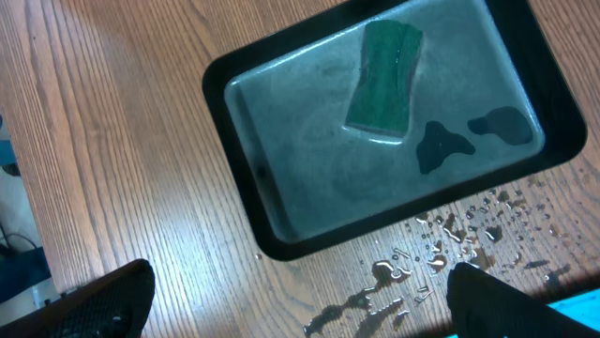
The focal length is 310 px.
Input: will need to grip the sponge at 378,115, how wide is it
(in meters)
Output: It measures about 0.04 meters.
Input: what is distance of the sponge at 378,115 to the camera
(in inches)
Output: The depth is 10 inches.
